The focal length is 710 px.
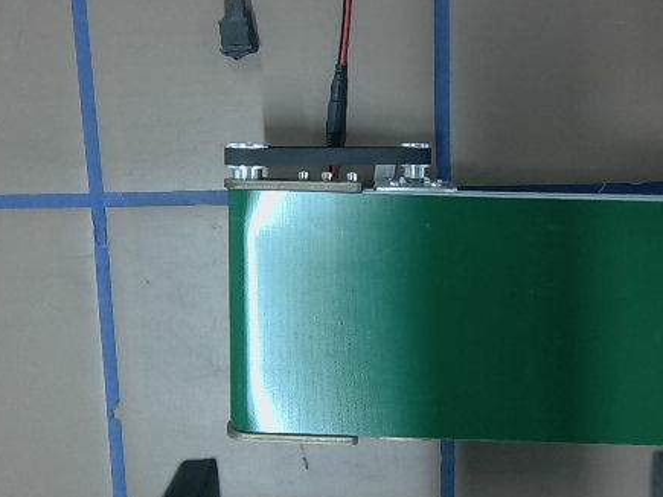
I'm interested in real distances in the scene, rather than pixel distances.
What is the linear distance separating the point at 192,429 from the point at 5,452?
0.468 ft

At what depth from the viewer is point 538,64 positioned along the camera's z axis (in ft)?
1.49

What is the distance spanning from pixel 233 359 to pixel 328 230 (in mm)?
100

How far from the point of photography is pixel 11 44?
48.6 centimetres

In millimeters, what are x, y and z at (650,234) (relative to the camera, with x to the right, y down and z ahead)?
(183, -8, 396)

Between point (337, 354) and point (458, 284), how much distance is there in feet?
0.27

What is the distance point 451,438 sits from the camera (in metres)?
0.43

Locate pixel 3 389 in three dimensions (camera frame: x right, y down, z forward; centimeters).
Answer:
(-23.8, 10.2, 53.5)

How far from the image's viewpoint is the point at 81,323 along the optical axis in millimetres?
519

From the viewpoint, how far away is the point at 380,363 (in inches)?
16.73

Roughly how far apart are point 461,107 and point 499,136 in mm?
32

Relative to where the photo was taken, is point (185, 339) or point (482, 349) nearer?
point (482, 349)

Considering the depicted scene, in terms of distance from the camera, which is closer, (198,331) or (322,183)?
(322,183)

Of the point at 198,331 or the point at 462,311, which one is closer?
the point at 462,311

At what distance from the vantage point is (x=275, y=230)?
41.8 cm

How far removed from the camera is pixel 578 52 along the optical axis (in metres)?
0.45

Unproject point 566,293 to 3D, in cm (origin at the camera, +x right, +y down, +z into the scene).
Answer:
(13.7, 2.6, 40.7)

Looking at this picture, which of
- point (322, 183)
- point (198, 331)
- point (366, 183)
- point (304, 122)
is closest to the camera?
point (322, 183)

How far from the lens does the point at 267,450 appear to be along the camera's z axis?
524mm

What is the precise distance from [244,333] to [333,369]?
0.06 m

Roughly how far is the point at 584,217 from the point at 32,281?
378 millimetres

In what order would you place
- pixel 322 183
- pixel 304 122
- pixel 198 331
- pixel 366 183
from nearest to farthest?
1. pixel 322 183
2. pixel 366 183
3. pixel 304 122
4. pixel 198 331

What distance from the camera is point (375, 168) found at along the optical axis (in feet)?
1.42
